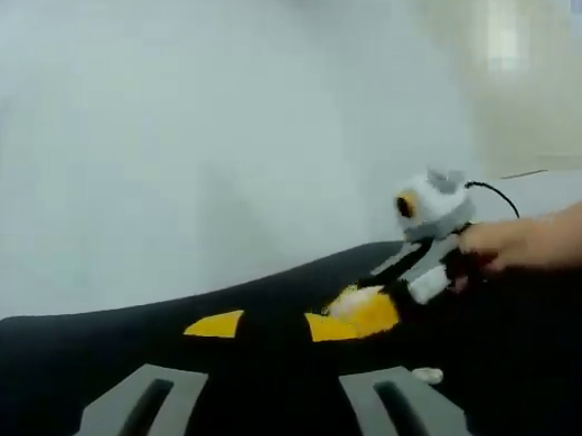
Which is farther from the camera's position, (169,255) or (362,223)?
(362,223)

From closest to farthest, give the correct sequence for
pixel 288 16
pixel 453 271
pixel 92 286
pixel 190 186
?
pixel 453 271
pixel 92 286
pixel 190 186
pixel 288 16

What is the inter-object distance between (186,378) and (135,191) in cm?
51.8

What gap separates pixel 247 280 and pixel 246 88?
1.861ft

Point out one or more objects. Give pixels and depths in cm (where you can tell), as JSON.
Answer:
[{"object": "mat", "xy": [77, 338]}, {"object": "pale wall", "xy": [189, 120], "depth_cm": 53.7}, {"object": "earphone", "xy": [425, 375]}, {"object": "black cable", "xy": [506, 198]}]

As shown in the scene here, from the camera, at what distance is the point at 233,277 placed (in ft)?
1.92

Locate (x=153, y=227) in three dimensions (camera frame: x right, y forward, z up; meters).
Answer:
(-0.308, 0.472, -0.025)

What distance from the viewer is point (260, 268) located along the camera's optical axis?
2.086ft

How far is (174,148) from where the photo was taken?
511mm

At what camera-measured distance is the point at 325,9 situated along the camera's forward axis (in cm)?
82.1

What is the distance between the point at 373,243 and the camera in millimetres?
850

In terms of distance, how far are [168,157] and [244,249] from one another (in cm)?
30.7

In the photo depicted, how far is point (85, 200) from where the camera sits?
368 millimetres

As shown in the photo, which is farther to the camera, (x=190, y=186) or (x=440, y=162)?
(x=440, y=162)

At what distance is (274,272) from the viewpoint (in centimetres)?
66.2

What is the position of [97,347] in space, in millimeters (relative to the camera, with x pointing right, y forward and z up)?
(-261, 208, -187)

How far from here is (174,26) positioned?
0.49 meters
